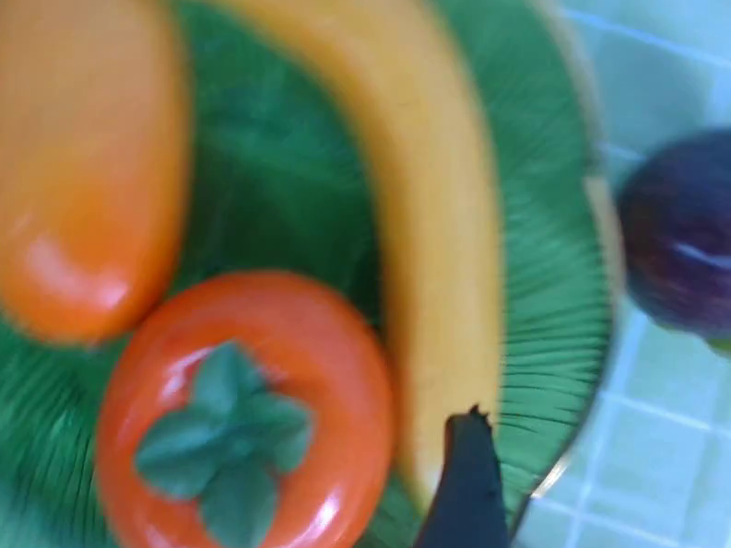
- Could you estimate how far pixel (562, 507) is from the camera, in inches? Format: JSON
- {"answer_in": 10.7}
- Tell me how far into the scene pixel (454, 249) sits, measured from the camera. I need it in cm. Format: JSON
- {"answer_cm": 22.3}
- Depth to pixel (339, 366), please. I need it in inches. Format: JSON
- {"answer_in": 8.7}
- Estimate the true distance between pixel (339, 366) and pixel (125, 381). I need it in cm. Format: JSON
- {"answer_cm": 5.7}
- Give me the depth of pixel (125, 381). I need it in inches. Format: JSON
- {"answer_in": 8.8}
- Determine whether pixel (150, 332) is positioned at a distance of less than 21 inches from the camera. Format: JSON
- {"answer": true}
